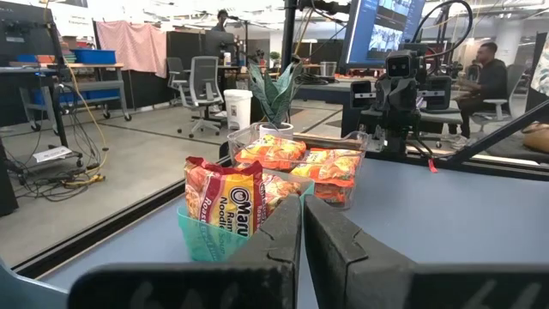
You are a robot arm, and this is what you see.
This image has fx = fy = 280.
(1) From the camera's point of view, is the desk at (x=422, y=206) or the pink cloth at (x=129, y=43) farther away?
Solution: the pink cloth
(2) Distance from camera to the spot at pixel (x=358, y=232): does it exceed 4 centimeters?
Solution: yes
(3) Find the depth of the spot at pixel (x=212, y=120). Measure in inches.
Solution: ~180.5 inches
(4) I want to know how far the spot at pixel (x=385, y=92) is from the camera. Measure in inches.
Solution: ~21.4 inches
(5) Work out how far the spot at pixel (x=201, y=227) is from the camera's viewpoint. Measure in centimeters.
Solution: ~32.2 centimeters
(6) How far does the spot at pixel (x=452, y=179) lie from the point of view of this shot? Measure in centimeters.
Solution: ~60.4 centimeters
